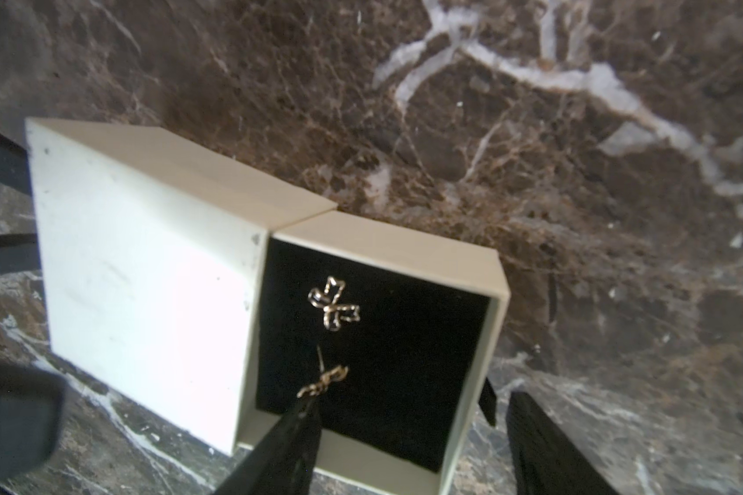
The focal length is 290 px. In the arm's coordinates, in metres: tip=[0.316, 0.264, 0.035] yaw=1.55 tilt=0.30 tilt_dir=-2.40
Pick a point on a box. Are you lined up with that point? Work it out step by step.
Box: pixel (144, 273)
Spot straight below the gripper: (426, 365)
Offset right in the picture ~ -0.077 m
Offset up in the picture ~ 0.043 m
Picture right, in the arm's axes = (cos(yaw), sin(yaw)) = (cos(1.55), sin(1.55)) = (0.021, 1.000)
Picture up, in the arm's axes = (-sin(yaw), cos(yaw)) = (-1.000, 0.021)
Move = offset right * picture right + offset up * picture up = -0.077 * (0.021, 1.000) + 0.043 * (-1.000, 0.021) = (-0.045, -0.076) m
New position = tip + move = (0.316, 0.264) + (-0.045, -0.076) = (0.271, 0.188) m
Distance to move = sqrt((-0.045)**2 + (-0.076)**2) = 0.088 m
Lined up (within 0.02 m)? 0.088 >= 0.02, so no
